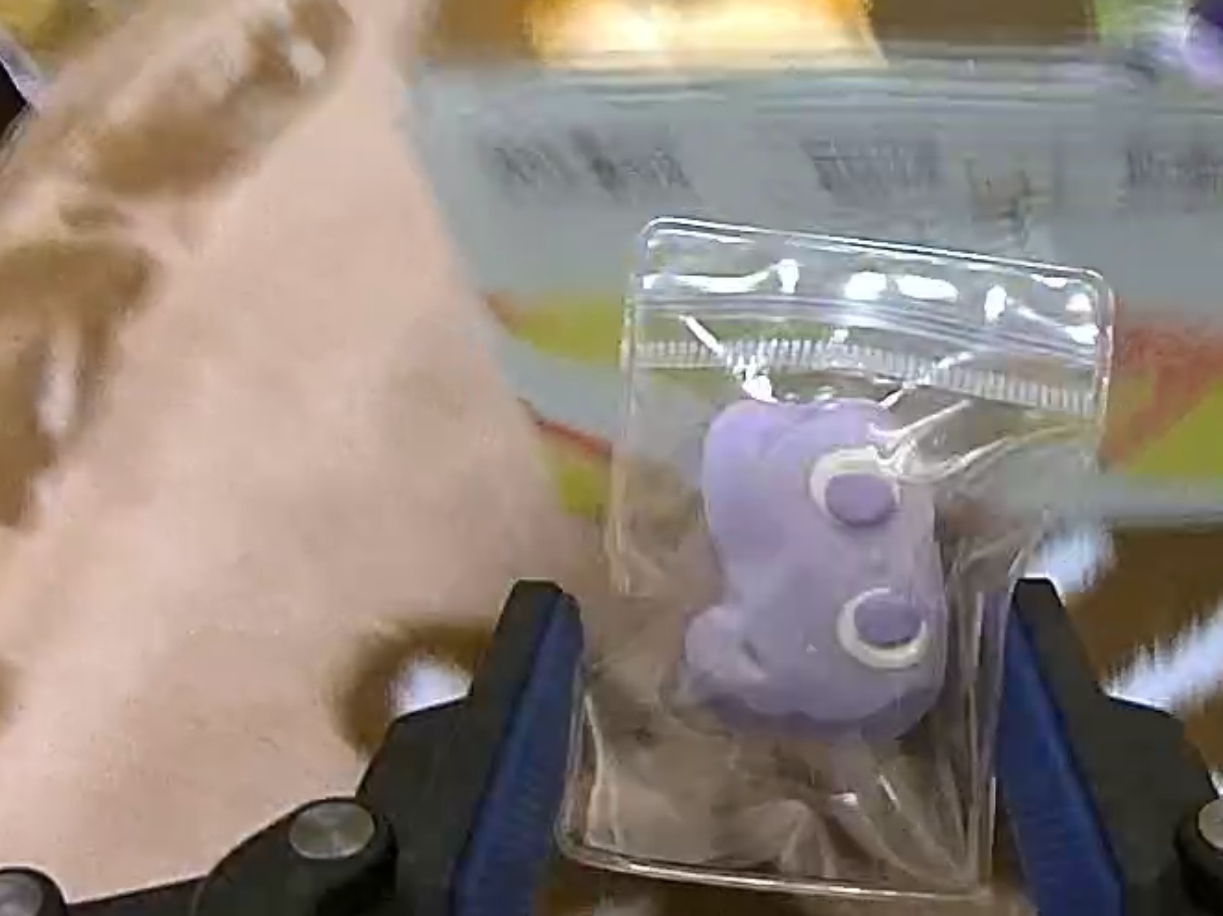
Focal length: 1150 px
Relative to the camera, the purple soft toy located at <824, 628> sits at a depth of 12 centimetres.
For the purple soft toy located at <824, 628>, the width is 2 centimetres.
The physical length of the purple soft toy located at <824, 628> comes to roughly 4 centimetres.
